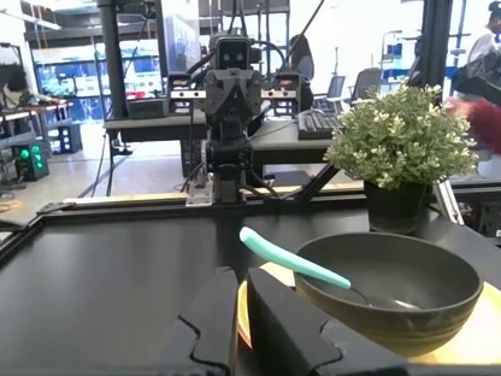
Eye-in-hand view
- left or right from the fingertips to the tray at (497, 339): Right
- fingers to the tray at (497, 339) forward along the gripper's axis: 7.2 inches
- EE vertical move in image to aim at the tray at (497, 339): Down
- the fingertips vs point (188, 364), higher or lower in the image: Higher
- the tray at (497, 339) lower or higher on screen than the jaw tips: Lower
